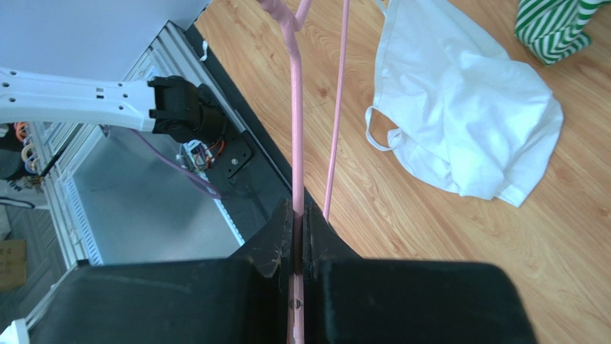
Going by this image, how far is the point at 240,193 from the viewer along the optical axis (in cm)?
54.0

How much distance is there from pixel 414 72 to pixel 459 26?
69mm

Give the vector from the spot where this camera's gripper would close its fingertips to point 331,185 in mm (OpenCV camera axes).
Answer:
(45, 5, 311)

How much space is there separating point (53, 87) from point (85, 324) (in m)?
0.467

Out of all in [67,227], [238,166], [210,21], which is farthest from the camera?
[67,227]

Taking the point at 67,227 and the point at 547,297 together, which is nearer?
the point at 547,297

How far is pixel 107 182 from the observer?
2.372 ft

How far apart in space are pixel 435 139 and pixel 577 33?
155 mm

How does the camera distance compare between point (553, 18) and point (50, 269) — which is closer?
point (553, 18)

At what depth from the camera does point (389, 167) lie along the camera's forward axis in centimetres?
43.2

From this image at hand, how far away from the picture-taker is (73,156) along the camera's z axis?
31.66 inches

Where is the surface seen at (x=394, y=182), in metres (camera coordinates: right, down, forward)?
(0.128, 0.016, 0.427)

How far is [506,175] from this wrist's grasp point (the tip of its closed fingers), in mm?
303

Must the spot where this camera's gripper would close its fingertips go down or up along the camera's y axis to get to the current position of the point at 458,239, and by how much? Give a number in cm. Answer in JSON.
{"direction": "down", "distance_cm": 6.9}

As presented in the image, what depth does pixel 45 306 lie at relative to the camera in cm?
73.5

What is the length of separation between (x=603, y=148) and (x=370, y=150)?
10.08 inches

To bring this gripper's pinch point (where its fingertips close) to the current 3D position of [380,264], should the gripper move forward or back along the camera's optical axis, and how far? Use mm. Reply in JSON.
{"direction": "back", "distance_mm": 115}

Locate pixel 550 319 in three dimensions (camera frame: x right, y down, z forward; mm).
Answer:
(273, 163, 334)

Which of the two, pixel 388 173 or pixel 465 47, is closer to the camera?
pixel 465 47

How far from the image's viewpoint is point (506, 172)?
0.342 m

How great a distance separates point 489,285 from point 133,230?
74.3 centimetres

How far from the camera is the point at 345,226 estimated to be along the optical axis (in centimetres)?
45.2

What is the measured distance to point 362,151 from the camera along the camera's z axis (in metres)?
0.454

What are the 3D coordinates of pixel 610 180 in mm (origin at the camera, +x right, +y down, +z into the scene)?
(330, 11, 326)

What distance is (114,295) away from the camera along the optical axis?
32mm

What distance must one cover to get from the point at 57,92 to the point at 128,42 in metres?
0.372

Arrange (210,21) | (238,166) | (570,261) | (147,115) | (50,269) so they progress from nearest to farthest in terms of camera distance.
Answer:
(570,261) < (147,115) < (238,166) < (210,21) < (50,269)
